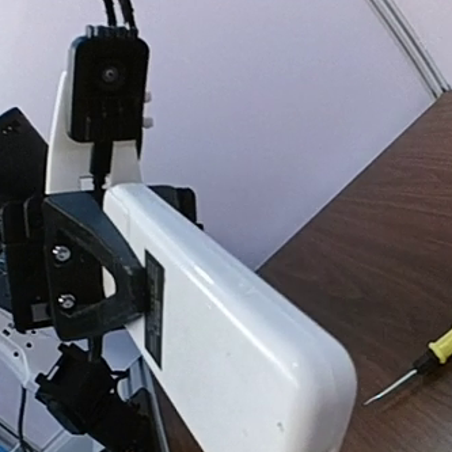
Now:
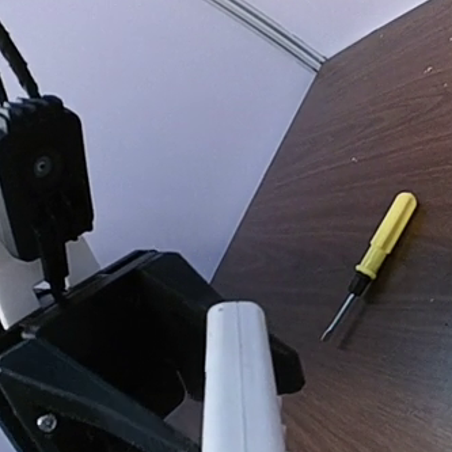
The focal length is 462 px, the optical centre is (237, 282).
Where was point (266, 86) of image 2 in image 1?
[381, 91]
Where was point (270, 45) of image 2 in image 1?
[399, 52]
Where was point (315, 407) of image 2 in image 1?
out of view
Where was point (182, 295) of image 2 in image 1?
moved
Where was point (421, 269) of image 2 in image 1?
out of view
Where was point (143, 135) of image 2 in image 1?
[241, 95]
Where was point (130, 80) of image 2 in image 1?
[248, 35]
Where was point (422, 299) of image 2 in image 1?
out of view
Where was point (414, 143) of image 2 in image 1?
out of view
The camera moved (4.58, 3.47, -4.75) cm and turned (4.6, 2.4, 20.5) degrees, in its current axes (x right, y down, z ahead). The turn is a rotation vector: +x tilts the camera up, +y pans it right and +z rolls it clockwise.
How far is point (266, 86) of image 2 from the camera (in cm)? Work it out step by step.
Match in image 1: (381, 91)
Lens distortion: too large to triangulate
Depth ≈ 83.4 cm
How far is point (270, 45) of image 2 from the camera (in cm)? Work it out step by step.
Match in image 1: (399, 52)
Lens distortion: too large to triangulate
Depth ≈ 83.6 cm
